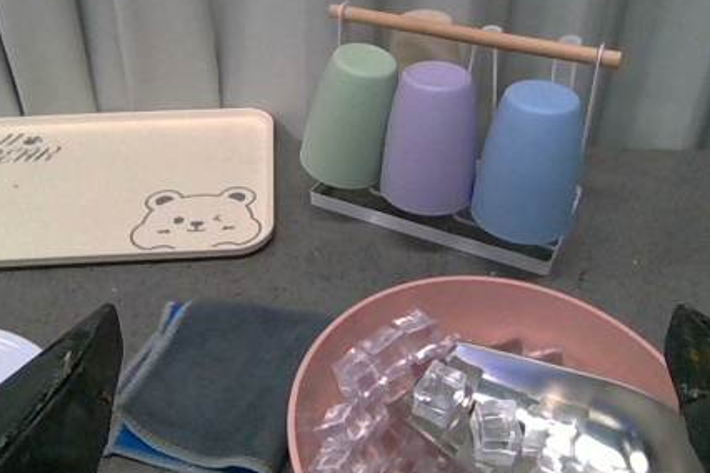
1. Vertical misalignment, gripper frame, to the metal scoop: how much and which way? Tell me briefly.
0.18 m down.
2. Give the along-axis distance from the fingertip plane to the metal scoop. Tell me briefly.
Estimated 0.13 m.
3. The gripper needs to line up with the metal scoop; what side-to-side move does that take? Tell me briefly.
I'd say 0.13 m right.
